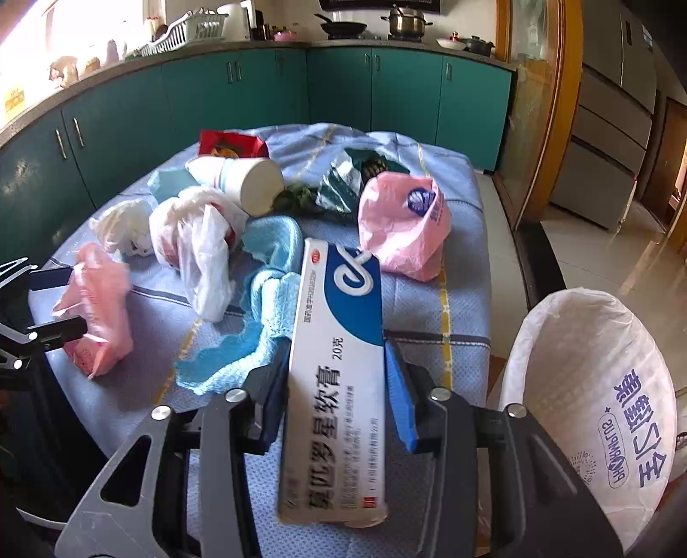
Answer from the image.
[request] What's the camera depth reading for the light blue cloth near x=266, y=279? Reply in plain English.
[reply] That's 14.0 centimetres.
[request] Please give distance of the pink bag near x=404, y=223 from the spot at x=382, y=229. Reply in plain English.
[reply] Somewhere around 1.6 centimetres.
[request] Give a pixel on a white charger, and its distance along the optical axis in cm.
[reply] I can't tell, because I don't see any white charger.
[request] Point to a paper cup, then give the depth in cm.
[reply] x=253, y=180, 20.7 centimetres
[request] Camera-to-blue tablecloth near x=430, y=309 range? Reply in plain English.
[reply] Maybe 16.4 centimetres.
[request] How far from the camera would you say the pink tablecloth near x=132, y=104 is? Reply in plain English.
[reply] I can't answer that: there isn't a pink tablecloth in the photo.
